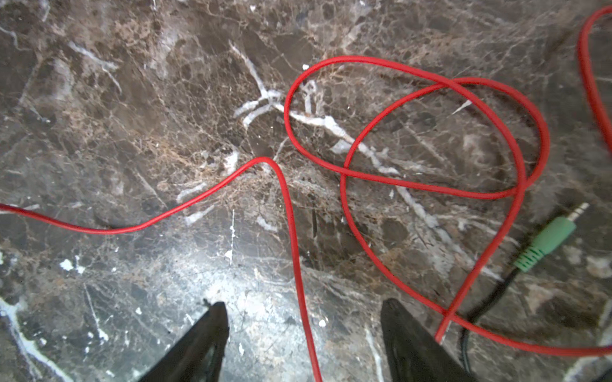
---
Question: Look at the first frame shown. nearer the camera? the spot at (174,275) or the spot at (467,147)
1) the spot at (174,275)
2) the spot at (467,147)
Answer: 2) the spot at (467,147)

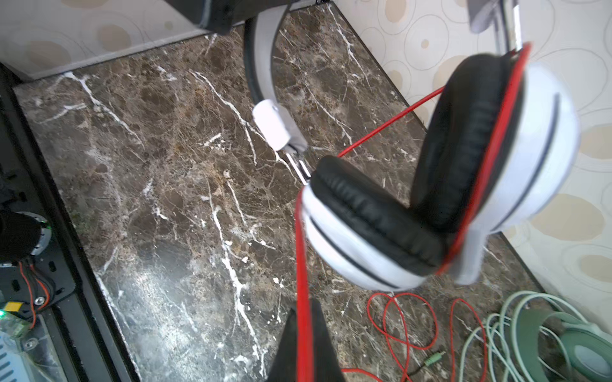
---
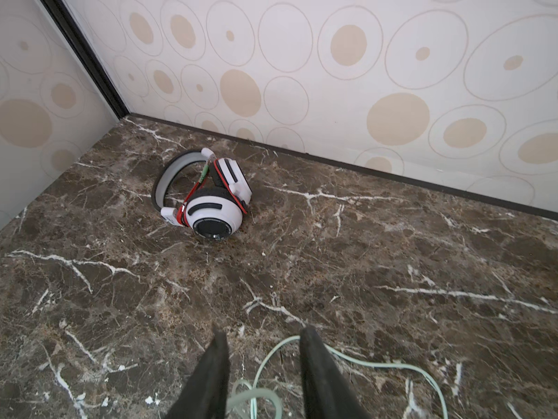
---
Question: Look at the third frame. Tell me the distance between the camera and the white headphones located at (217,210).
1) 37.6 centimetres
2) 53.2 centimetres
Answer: 1) 37.6 centimetres

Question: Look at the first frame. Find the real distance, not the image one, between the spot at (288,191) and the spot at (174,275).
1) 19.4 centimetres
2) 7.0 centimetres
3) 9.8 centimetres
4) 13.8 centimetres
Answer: 3) 9.8 centimetres

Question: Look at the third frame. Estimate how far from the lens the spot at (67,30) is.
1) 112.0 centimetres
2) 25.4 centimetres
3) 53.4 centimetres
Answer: 3) 53.4 centimetres

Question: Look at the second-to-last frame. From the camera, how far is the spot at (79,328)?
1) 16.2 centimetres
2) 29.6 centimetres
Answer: 2) 29.6 centimetres

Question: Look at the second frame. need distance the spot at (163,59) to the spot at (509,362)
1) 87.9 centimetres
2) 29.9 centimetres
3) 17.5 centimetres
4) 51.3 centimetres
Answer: 1) 87.9 centimetres

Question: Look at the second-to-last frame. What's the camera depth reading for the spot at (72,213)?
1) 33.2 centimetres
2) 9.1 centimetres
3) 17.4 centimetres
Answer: 1) 33.2 centimetres

